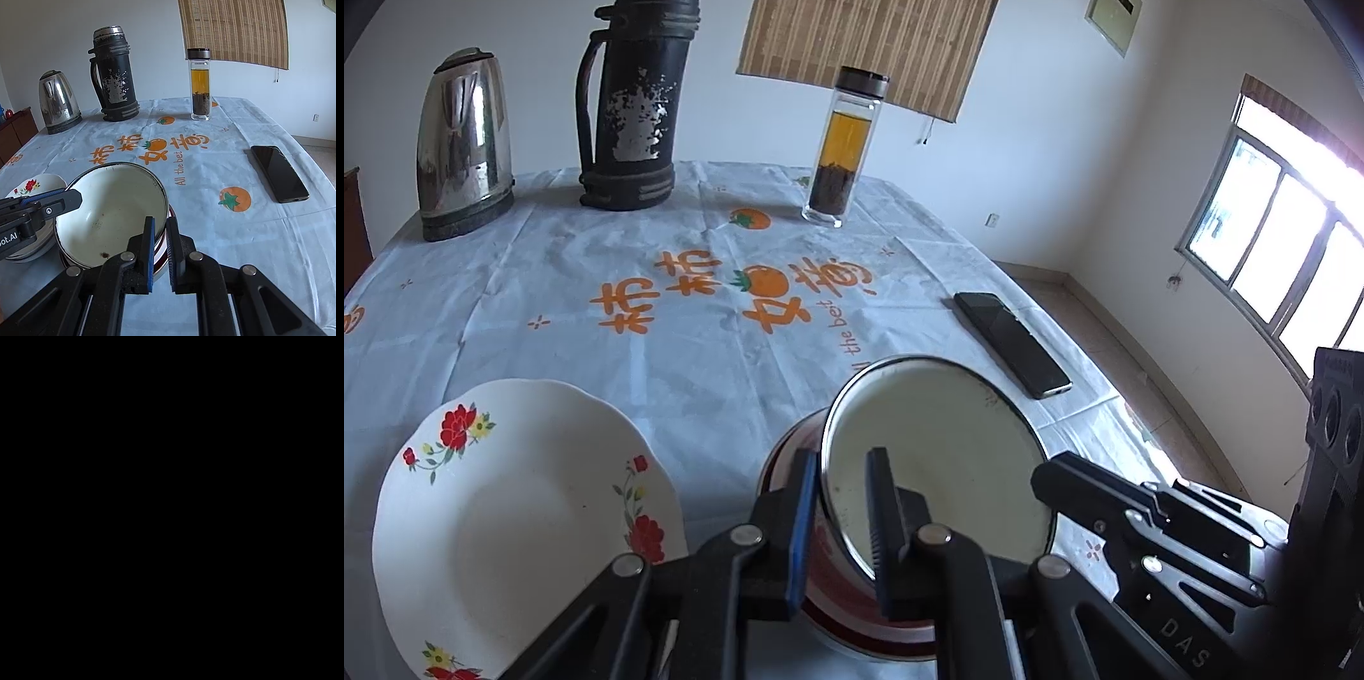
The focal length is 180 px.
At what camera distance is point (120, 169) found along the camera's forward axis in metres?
0.173

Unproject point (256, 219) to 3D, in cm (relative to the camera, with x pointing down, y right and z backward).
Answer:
(7.3, 12.9, -22.1)

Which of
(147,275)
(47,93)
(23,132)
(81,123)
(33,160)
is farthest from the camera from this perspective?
(23,132)

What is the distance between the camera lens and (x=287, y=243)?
0.595 feet

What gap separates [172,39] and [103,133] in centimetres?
148.1

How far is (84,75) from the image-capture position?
5.218ft

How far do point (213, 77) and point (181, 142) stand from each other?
5.055 ft

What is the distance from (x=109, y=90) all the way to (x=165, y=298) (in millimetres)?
553

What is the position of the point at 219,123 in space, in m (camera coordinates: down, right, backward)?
(-0.129, 0.149, -0.481)

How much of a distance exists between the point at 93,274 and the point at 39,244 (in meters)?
0.164

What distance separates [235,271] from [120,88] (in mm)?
555

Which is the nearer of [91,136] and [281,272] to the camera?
[281,272]

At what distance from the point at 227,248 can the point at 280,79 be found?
206.1 cm

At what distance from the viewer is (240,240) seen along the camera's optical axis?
7.84 inches

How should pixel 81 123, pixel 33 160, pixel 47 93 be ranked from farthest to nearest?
pixel 81 123 → pixel 47 93 → pixel 33 160

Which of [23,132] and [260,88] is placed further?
[23,132]

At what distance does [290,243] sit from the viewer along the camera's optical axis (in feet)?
0.592

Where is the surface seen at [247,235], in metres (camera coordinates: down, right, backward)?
(0.088, 0.107, -0.203)

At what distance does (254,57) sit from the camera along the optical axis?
1395 millimetres

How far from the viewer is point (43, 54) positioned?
136.1 centimetres

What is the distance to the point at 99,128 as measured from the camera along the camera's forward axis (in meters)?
0.523

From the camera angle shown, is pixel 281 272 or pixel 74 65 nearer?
pixel 281 272

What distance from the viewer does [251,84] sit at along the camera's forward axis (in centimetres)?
156.9
